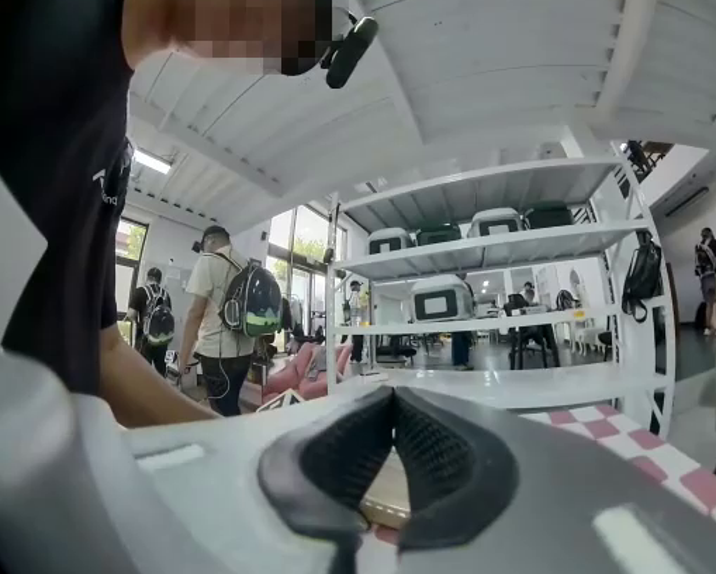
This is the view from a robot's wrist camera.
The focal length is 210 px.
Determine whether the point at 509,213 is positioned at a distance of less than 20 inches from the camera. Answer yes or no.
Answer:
no
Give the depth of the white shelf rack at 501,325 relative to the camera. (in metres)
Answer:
It's about 0.92 metres away.
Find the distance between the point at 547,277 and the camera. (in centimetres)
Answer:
That's 464 centimetres.
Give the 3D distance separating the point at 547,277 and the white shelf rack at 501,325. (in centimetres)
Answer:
It's about 600 centimetres.
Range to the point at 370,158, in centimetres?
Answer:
Depth: 235 centimetres.
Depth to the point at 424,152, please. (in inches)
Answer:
Estimated at 79 inches.
